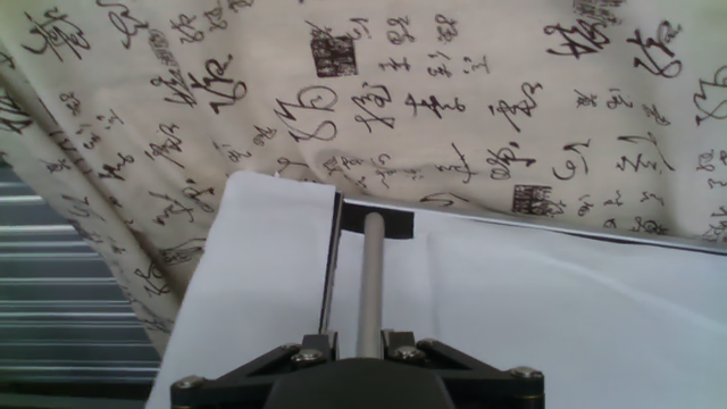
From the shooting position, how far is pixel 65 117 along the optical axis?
1.190ft

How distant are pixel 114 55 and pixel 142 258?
0.195 meters

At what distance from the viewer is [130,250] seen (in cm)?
46.7

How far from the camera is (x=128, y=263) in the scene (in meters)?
0.478

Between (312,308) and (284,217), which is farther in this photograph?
(284,217)

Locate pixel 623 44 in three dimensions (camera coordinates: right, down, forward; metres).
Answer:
(0.166, -0.101, 0.335)

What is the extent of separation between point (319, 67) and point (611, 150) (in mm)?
235

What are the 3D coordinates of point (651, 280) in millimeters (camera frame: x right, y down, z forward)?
(210, 59, 380)

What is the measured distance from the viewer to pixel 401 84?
0.373 meters

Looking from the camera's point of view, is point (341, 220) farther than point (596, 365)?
Yes

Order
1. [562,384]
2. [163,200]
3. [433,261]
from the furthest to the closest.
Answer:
[163,200] > [433,261] > [562,384]

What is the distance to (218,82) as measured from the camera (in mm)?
355

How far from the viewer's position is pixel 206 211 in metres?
0.442

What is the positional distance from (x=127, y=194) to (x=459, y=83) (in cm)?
27.8

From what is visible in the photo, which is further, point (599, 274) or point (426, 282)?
point (599, 274)

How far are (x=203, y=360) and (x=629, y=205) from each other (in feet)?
1.186

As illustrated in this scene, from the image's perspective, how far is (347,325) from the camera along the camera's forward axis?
1.062 feet

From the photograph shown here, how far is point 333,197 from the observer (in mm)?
403

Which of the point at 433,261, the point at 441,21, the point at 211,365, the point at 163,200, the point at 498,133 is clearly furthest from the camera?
the point at 163,200

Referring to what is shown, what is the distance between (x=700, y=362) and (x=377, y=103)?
0.918ft

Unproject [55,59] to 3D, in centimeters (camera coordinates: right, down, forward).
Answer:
(-21.2, -9.5, 34.9)

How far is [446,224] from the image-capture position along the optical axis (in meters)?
0.395

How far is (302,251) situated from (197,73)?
0.139 meters
